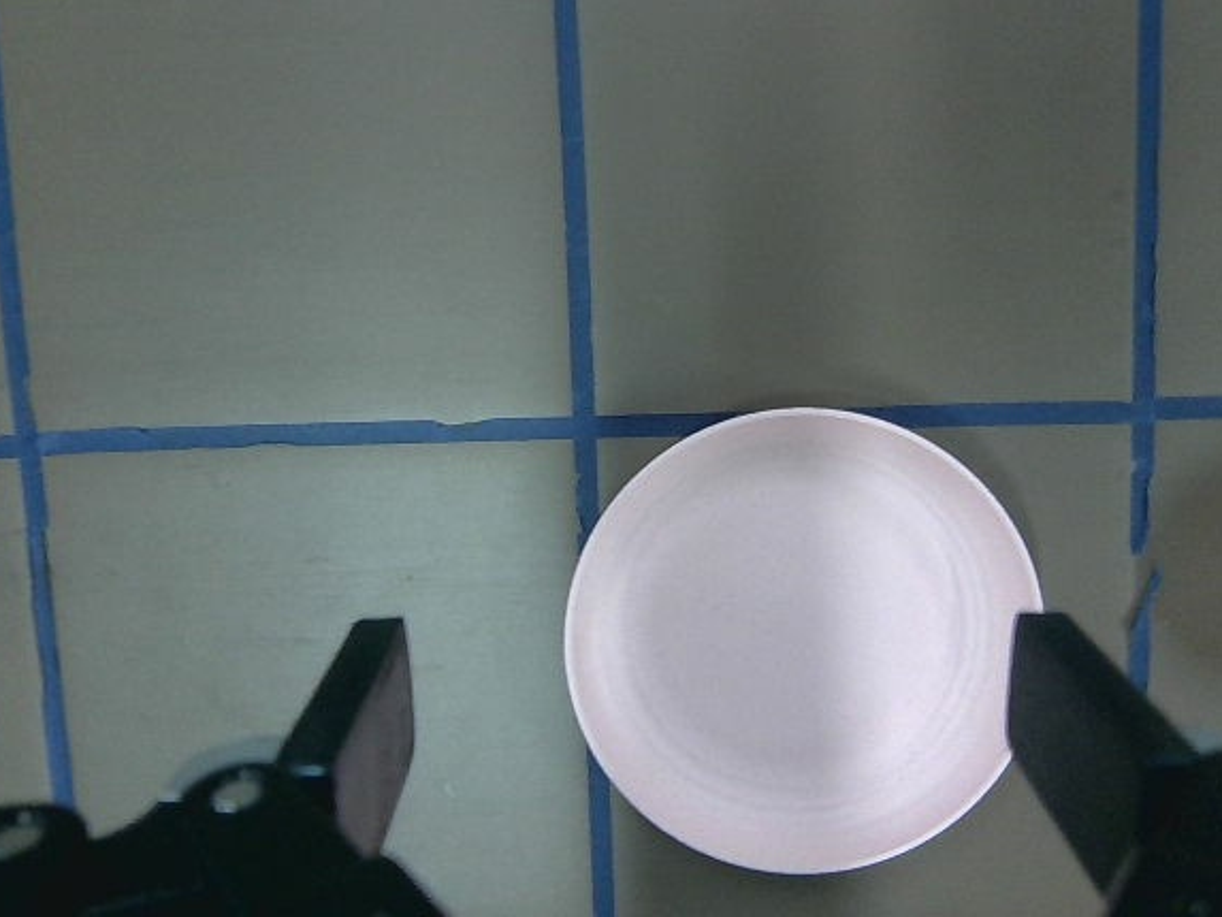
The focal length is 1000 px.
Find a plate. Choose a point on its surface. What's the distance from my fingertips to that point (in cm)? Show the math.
Where the fingertips would meet: pixel (707, 643), depth ~ 15.9 cm
Plate: pixel (800, 591), depth ~ 43.4 cm
Forward = object depth - fingertip depth = 43.4 - 15.9 = 27.5 cm
Right of the fingertips ~ 6.0 cm
Down from the fingertips ~ 4.4 cm
Distance = sqrt(forward**2 + right**2 + down**2) = sqrt(27.5**2 + 6.0**2 + 4.4**2) = 28.5 cm
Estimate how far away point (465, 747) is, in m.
0.444
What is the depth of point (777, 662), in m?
0.437
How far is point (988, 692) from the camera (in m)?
0.427
